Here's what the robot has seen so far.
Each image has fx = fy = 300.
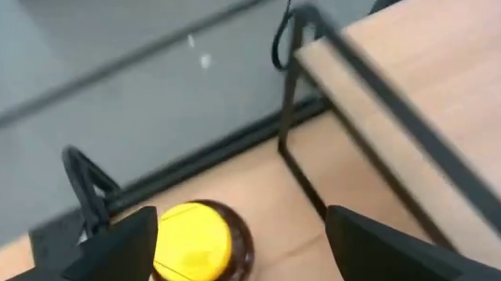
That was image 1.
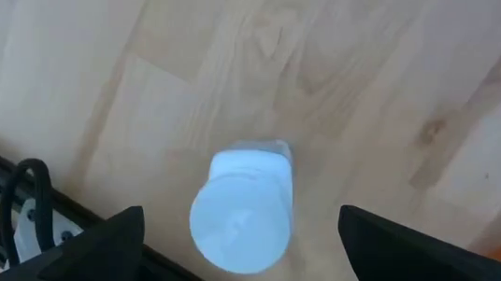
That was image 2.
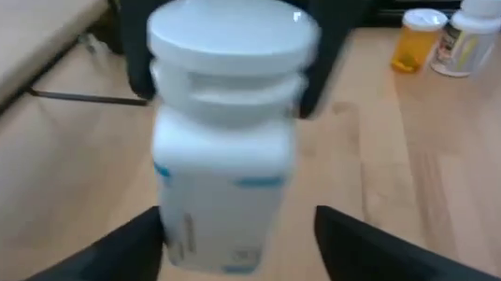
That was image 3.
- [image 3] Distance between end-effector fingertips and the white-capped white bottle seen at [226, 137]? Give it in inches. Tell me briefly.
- Around 1.8 inches to the white-capped white bottle seen at [226, 137].
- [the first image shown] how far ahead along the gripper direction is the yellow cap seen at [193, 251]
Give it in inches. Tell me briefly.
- About 1.6 inches.
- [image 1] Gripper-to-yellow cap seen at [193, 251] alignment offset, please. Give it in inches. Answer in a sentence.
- The offset is 0.9 inches to the left and 1.7 inches down.
